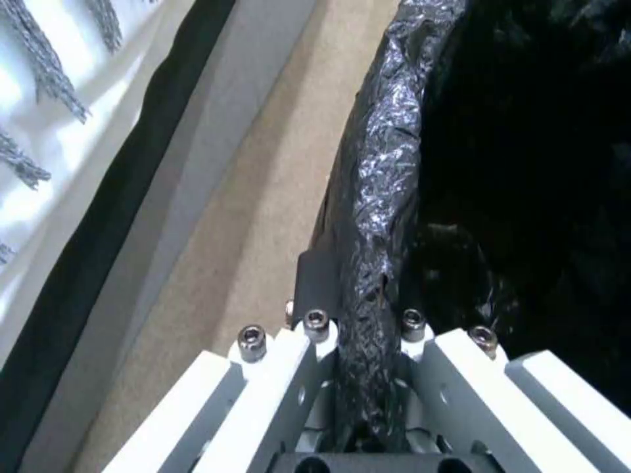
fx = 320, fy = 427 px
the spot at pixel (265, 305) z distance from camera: 50 centimeters.
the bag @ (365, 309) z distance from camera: 9 centimeters.
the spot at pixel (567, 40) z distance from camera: 16 centimeters.
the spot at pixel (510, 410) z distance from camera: 7 centimeters.
